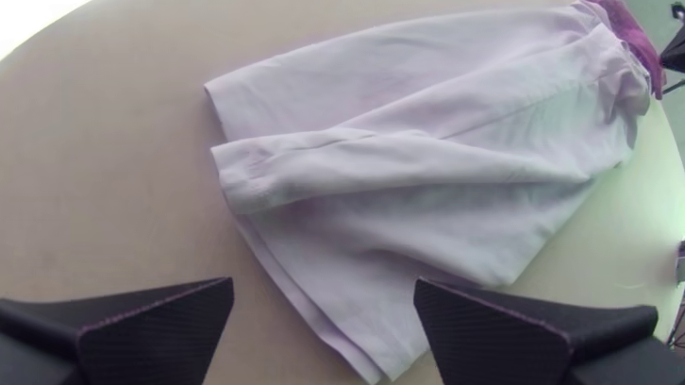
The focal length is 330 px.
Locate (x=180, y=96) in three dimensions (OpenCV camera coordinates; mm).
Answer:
(-101, -62, 182)

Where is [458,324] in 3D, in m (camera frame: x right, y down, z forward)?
(0.032, 0.036, 0.081)

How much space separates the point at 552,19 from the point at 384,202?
1.102ft

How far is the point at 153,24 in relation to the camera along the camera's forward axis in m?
0.186

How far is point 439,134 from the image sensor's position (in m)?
0.202

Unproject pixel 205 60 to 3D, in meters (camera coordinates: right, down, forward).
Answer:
(-0.090, -0.089, 0.191)

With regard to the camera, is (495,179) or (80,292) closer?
(80,292)

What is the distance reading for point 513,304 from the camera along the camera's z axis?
65mm

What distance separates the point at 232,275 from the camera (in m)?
0.168

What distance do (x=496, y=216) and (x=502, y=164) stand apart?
36mm

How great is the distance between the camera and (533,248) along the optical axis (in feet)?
0.694

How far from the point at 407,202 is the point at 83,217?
0.639 feet

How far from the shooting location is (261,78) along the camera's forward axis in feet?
0.616

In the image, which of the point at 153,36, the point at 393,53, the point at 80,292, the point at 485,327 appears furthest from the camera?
the point at 393,53

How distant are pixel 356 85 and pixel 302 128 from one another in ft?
0.173

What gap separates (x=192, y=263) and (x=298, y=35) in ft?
0.554

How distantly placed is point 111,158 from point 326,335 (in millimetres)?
168

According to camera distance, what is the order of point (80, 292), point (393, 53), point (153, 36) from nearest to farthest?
1. point (80, 292)
2. point (153, 36)
3. point (393, 53)

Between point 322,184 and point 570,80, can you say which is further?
point 570,80

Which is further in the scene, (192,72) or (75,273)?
(192,72)

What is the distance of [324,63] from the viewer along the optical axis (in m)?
0.211

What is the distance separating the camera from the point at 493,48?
0.272 metres

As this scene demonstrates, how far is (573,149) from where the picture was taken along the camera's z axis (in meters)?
0.249
